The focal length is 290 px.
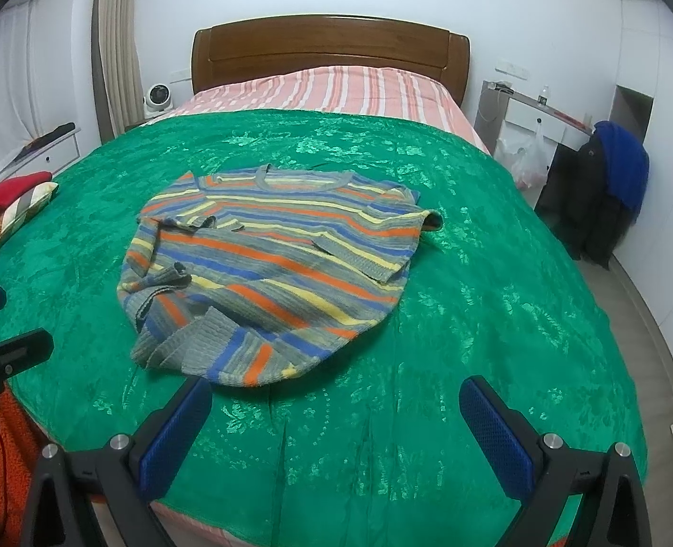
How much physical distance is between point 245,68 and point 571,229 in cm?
249.3

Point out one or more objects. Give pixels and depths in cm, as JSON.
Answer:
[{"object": "wooden headboard", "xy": [325, 57], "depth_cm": 153.5}]

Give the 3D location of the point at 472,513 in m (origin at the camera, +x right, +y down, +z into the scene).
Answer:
(0.105, 0.179, 0.148)

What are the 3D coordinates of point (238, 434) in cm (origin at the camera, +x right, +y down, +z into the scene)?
(-7.4, 12.1, 19.0)

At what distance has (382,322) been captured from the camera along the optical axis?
0.281 metres

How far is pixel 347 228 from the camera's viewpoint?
39.8 centimetres

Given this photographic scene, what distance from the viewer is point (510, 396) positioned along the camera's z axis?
8.71 inches

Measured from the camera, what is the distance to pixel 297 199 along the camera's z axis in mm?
458

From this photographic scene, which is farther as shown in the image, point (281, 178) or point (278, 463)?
point (281, 178)

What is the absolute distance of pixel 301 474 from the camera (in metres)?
0.173

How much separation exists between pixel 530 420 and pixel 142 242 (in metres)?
0.476

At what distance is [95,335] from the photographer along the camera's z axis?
0.235 metres

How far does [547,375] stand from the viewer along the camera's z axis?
23.2 cm

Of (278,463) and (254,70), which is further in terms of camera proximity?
(254,70)

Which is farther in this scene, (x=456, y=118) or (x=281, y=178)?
(x=456, y=118)

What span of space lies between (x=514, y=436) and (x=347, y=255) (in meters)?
0.296

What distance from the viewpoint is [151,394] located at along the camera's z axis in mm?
201

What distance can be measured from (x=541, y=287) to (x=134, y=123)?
295.8cm
